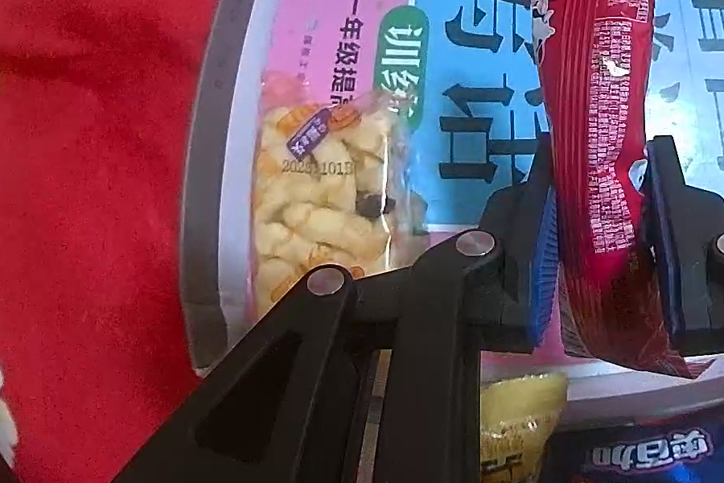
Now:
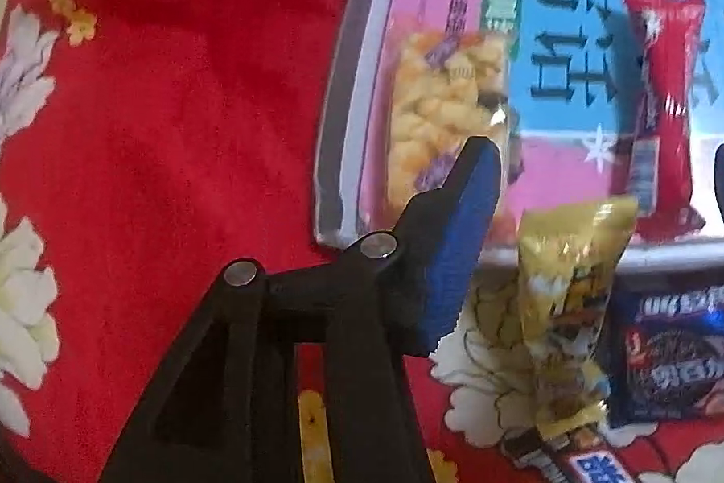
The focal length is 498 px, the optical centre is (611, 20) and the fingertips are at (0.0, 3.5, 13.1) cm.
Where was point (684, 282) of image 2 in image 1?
[642, 426]
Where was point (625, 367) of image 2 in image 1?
out of view
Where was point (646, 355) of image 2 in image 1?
out of view
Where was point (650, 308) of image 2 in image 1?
[599, 459]
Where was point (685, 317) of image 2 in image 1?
[644, 472]
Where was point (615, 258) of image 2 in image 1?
[543, 437]
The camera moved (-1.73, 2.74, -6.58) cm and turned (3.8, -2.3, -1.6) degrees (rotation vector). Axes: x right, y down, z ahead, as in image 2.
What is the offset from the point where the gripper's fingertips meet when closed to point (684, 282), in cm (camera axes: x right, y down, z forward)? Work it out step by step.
Match in image 1: (642, 426)
Lens distortion: too large to triangulate
Depth by eye ≈ 16.8 cm
Right of the camera ≈ 2.7 cm
Down from the camera ≈ 9.9 cm
From the fingertips = (right, down, depth) - fingertips = (2.7, 9.9, 16.8) - (0.0, 3.5, 13.1) = (2.7, 6.4, 3.7) cm
Would the fingertips close on that exact spot? no
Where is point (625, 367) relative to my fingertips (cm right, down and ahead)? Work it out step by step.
Match in image 1: out of view, so can't triangulate
Depth by eye ≈ 15.7 cm
Right of the camera ≈ 0.5 cm
Down from the camera ≈ 13.3 cm
From the fingertips = (right, down, depth) - fingertips = (0.5, 13.3, 15.7) - (0.0, 3.5, 13.1) = (0.5, 9.8, 2.6) cm
Would the fingertips close on that exact spot? no
